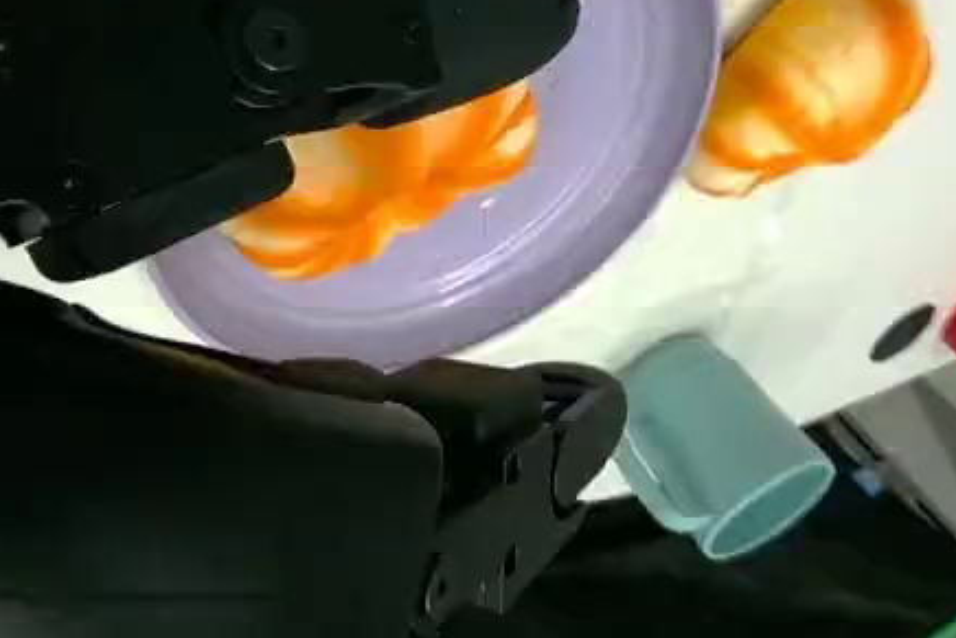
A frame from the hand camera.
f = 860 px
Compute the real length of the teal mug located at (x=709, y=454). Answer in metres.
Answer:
0.119
